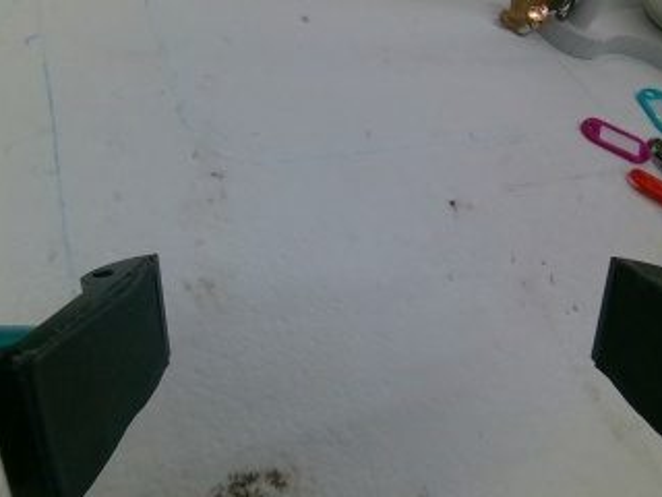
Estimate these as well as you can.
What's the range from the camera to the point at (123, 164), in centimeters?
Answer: 19.0
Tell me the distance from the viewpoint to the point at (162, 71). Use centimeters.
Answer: 22.6
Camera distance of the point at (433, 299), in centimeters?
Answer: 19.1
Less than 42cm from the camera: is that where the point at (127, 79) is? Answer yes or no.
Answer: Yes.
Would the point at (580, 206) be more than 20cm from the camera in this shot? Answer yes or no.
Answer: Yes.
